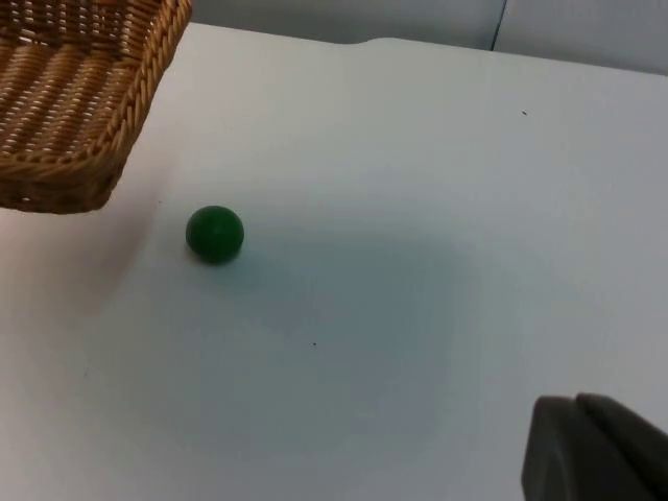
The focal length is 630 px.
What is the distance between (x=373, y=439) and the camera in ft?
1.360

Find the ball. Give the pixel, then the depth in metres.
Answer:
(215, 233), 0.479 metres

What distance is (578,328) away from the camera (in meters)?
0.485

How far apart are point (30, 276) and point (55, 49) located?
0.586 feet

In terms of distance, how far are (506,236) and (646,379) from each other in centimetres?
15.7

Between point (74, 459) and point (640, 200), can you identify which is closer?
point (74, 459)

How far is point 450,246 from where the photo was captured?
53.3 centimetres

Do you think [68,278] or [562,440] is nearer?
[562,440]

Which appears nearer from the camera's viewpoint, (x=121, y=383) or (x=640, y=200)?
(x=121, y=383)

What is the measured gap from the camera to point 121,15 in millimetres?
485

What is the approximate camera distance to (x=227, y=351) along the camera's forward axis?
0.452m

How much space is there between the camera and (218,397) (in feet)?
1.402

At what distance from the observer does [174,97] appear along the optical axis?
645 millimetres

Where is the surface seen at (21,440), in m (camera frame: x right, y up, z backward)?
(-0.193, -0.107, -0.399)

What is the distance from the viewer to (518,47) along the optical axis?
2.531 feet

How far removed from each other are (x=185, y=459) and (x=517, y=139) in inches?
17.32

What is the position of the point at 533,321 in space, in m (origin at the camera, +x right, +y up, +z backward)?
(0.153, -0.041, -0.487)

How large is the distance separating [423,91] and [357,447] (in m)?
0.416
